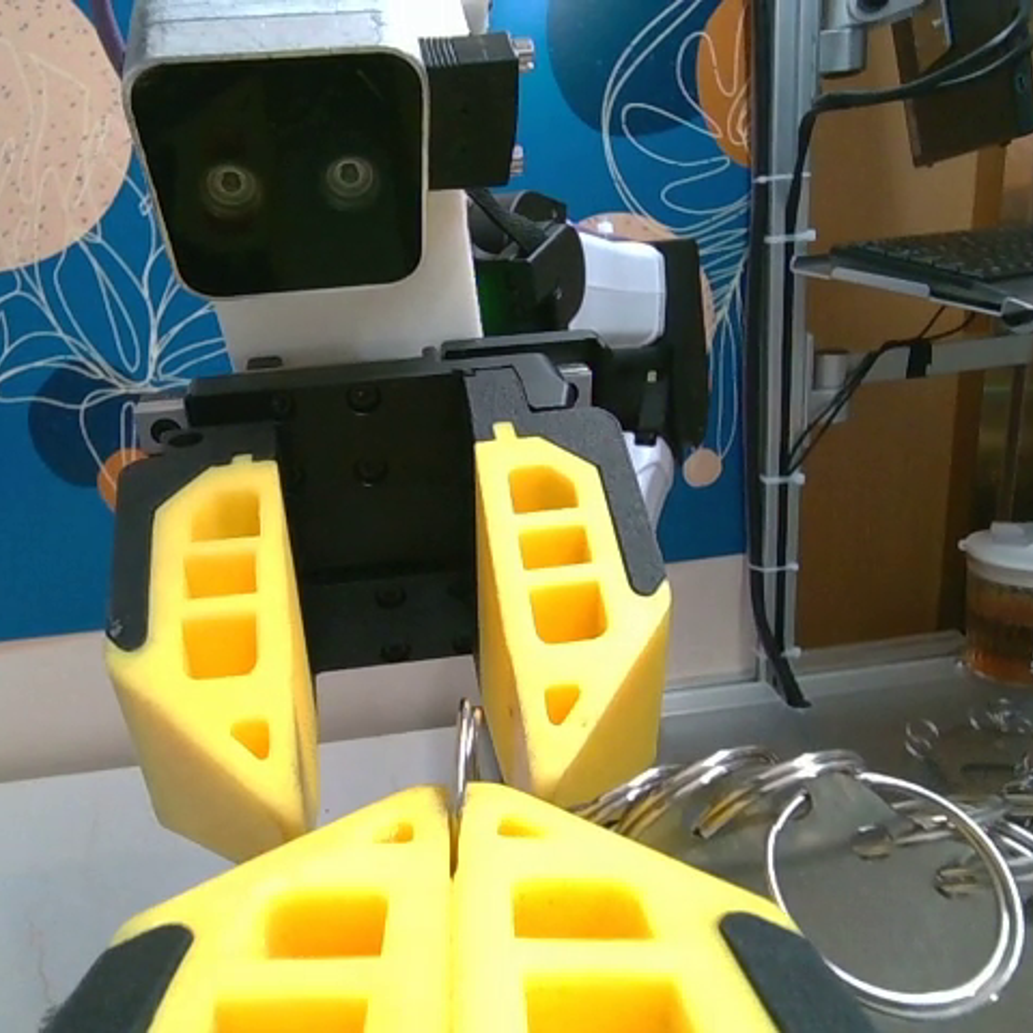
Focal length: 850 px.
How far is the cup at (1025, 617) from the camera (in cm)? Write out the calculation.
True size ≈ 14.6 cm
Opposite edges: (1025, 524), (1025, 685)
Size in pixels = 685 - 524 = 161 px
Depth = focal length * true size / size in pixels = 850 * 14.6 / 161 = 77.1 cm
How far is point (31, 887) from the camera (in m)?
0.632
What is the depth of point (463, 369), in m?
0.161
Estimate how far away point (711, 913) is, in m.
0.065
